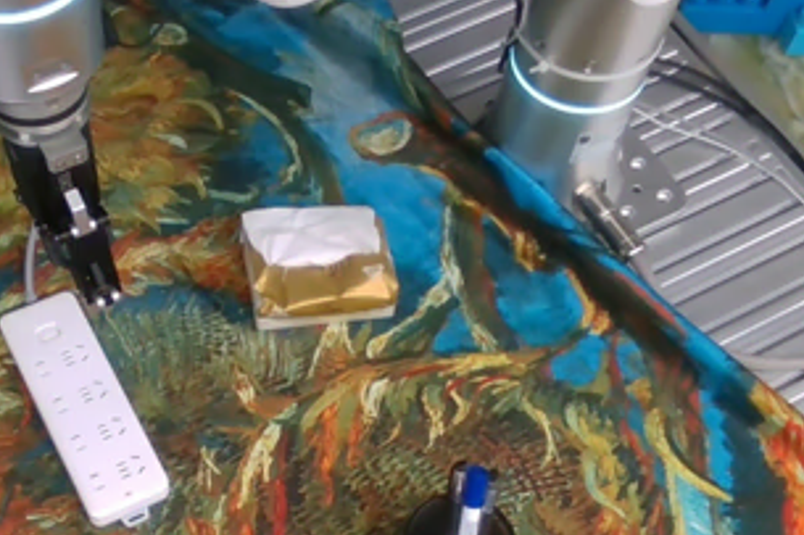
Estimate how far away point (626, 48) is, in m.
1.011
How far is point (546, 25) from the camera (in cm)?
102.2
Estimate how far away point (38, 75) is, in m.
0.723
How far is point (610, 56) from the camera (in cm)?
101.7
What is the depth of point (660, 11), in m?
0.987
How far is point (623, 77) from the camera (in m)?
1.045
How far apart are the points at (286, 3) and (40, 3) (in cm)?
13.8
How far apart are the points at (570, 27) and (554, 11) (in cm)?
1.9
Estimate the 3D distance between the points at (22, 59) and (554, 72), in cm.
52.6
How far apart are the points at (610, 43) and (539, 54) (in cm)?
6.7
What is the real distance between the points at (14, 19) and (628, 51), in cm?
56.1
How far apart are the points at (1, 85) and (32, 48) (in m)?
0.038
